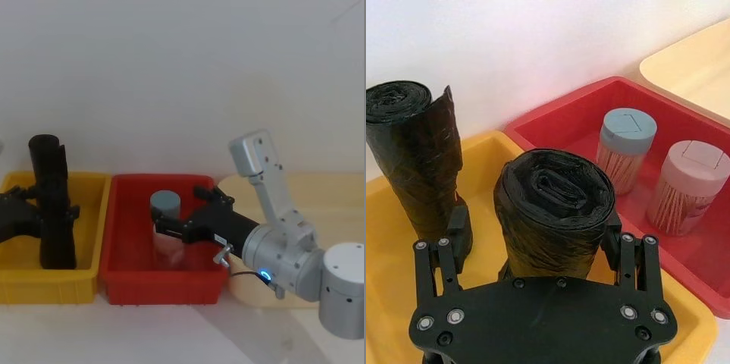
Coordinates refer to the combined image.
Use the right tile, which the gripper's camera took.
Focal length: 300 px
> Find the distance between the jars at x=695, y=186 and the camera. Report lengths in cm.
23.7 cm
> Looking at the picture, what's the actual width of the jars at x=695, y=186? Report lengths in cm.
4.8 cm
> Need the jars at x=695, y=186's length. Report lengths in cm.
8.7 cm
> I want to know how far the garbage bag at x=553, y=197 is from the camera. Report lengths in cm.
13.1 cm
